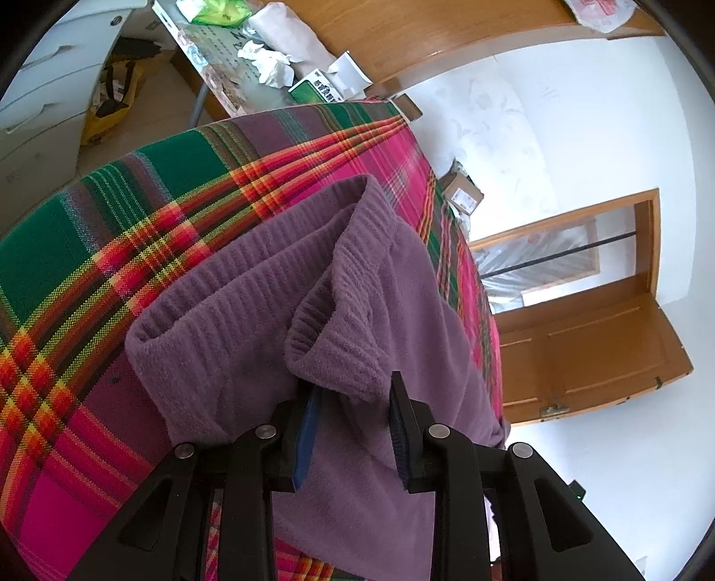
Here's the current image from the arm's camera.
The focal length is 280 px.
The point at [490, 225] or the point at [404, 409], which one's closer? Tell me briefly.
Looks like the point at [404, 409].
Tell me the distance between the point at [490, 225] and the point at [204, 275]. Measure in centimetres. Tell me briefly.
Straight line: 164.9 cm.
Is distance camera to the point at [204, 275] smaller than 6 cm?
no
Distance of the point at [158, 204] from the lens, in centimetres? Tell me briefly.
The camera is 8.1 cm from the point at [158, 204].
Estimate the camera's range to the point at [247, 265]. Measure in centimetres. Tell me briefly.
Looks like 10.6 cm.
